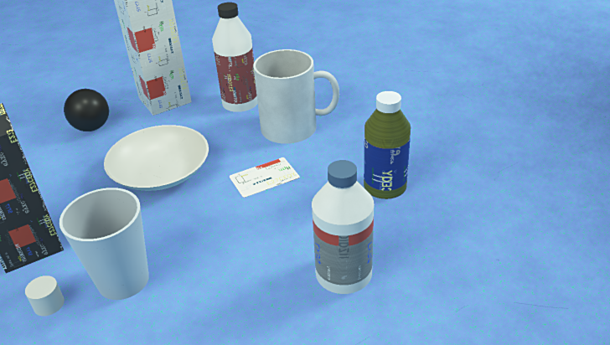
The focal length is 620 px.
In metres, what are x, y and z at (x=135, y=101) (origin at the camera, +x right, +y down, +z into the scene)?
(-0.286, -0.119, 1.042)

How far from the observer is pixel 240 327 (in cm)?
66.6

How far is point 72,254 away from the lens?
2.510 feet

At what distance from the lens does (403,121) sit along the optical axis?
2.498ft

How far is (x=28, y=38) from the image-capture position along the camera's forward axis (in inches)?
49.29

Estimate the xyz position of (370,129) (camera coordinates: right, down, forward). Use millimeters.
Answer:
(82, -54, 766)

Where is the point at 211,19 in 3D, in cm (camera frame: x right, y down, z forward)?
(-19.4, -31.7, 128.2)

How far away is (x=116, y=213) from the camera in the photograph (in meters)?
0.709

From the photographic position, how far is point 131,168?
888 mm

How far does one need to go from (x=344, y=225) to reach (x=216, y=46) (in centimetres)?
43.2

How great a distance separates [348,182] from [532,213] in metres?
0.298

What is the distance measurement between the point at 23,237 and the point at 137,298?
159 millimetres

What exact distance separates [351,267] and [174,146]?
378 mm

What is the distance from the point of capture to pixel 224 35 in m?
0.927

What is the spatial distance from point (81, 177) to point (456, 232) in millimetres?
526

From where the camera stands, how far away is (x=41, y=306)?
0.681m

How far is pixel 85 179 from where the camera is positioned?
88.2 centimetres

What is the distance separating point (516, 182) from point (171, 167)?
1.578 ft
